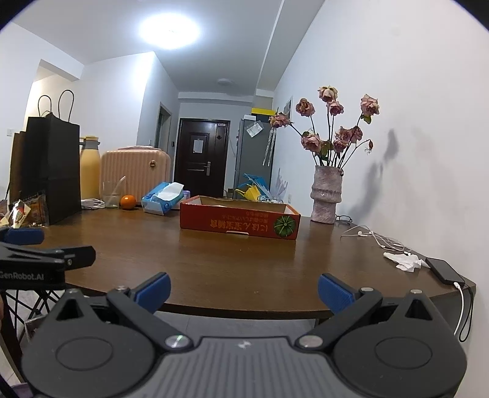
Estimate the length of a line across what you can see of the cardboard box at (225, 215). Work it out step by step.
Real span ≈ 32.1 cm
Edges: (180, 210), (299, 223)
Span in the image = √((299 - 180)² + (223 - 210)²) = 120 px
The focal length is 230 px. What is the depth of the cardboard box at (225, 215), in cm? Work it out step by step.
Distance from the camera = focal length · real span / span in the image = 230 · 32.1 / 120 = 61.5 cm
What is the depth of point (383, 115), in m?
0.766
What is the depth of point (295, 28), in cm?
170.8
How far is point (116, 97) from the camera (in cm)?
256.7
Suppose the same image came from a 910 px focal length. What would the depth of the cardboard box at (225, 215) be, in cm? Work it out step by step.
Distance from the camera = focal length · real span / span in the image = 910 · 32.1 / 120 = 243.4 cm
